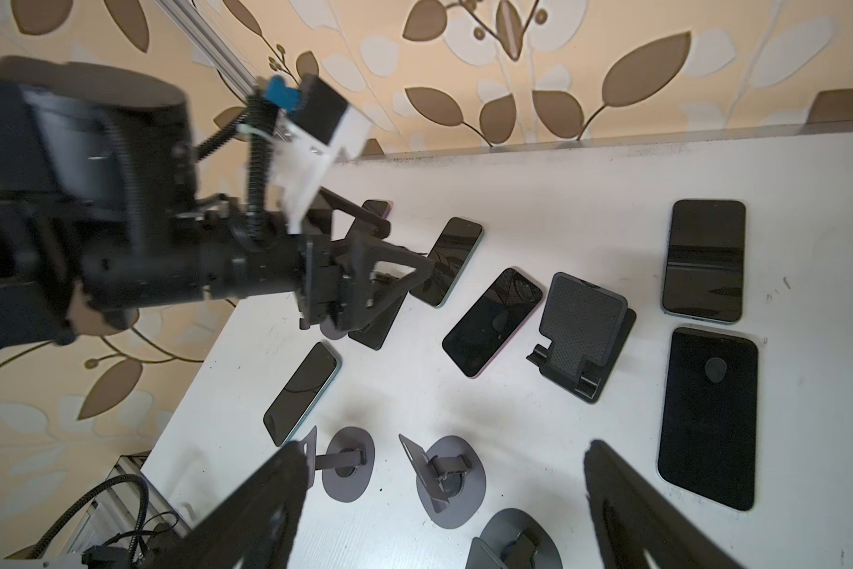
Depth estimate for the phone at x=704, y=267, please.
36.3 centimetres
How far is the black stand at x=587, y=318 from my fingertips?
24.4 centimetres
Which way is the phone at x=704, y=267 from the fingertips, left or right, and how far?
29.6 centimetres right
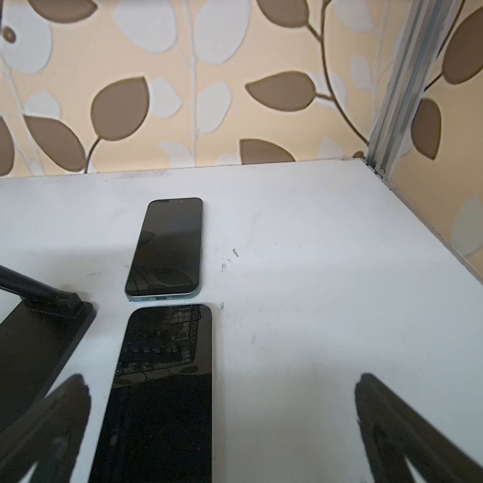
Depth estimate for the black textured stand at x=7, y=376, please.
19.8 centimetres
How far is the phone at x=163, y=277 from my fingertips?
18.0 centimetres
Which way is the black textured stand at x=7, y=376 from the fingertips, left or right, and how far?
15.6 centimetres left
